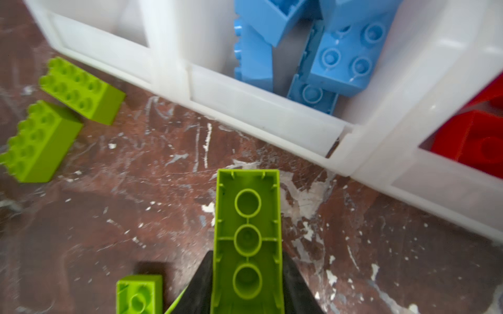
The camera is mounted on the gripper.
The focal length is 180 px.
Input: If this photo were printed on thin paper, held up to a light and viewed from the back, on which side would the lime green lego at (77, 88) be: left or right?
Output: Right
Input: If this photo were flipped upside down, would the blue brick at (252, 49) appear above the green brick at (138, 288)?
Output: No
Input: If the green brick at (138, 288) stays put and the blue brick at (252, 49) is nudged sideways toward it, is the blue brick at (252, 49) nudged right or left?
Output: Left
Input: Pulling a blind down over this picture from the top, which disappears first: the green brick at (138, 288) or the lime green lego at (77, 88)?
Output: The lime green lego
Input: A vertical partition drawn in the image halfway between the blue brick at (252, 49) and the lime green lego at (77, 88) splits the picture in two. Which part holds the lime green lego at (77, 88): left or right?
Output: Left
